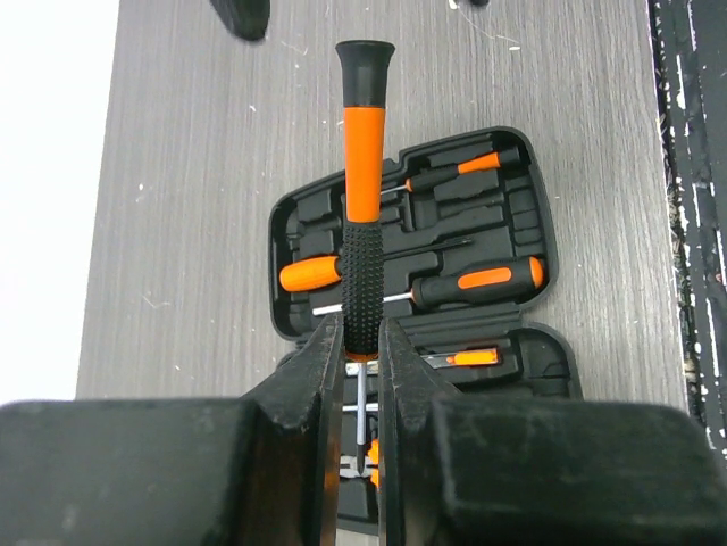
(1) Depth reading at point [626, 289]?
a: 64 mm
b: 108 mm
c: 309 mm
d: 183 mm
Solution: c
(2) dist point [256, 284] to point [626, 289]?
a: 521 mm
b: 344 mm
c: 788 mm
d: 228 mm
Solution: b
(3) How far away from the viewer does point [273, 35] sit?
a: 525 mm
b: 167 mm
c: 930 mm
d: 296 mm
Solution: a
